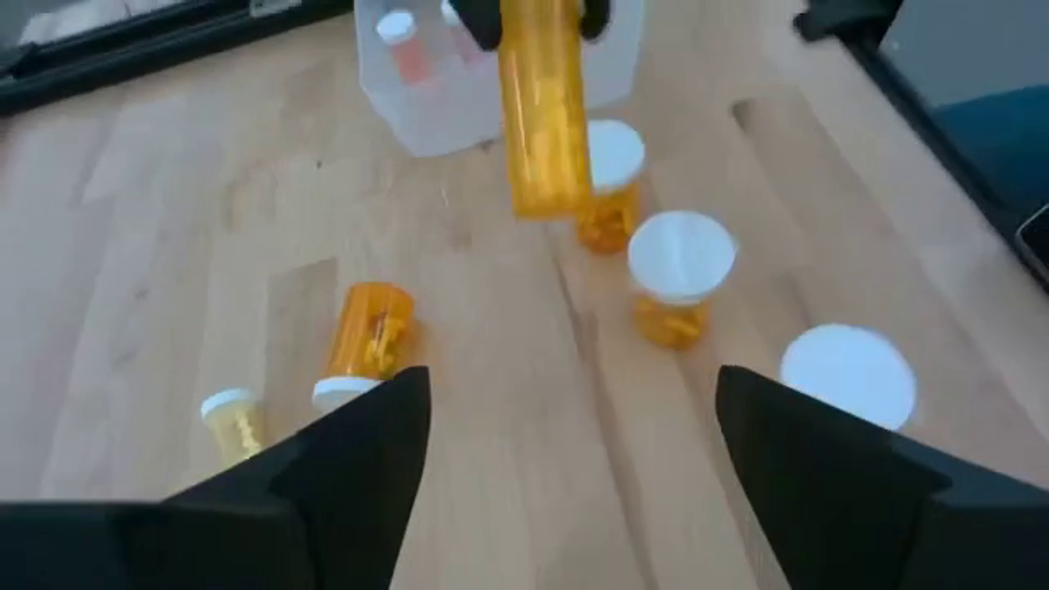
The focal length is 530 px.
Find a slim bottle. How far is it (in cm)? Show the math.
Position in the image: (541, 58)
Opposite edges: (503, 110), (582, 105)
Apparent size = sqrt((582 - 503)^2 + (110 - 105)^2) = 79 px
Real size ≈ 2.0 cm
Depth = focal length * real size / apparent size = 530 * 2.0 / 79 = 13.4 cm
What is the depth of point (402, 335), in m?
0.295
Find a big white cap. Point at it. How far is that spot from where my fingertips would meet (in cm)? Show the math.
Where the fingertips would meet: at (577, 392), depth ≈ 11.0 cm
Big white cap: at (682, 246), depth ≈ 23.5 cm
Ahead = object depth - fingertip depth = 23.5 - 11.0 = 12.5 cm
Right of the fingertips ≈ 5.8 cm
Down from the fingertips ≈ -4.3 cm
Straight-line distance = sqrt(ahead^2 + right^2 + down^2) = sqrt(12.5^2 + 5.8^2 + (-4.3)^2) = 14.4 cm
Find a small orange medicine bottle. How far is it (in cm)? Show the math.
Position in the image: (607, 220)
Opposite edges: (603, 254), (620, 122)
Apparent size = sqrt((620 - 603)^2 + (254 - 122)^2) = 133 px
Real size ≈ 7.6 cm
Depth = focal length * real size / apparent size = 530 * 7.6 / 133 = 30.3 cm
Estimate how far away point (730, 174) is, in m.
0.329
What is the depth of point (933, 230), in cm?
28.7
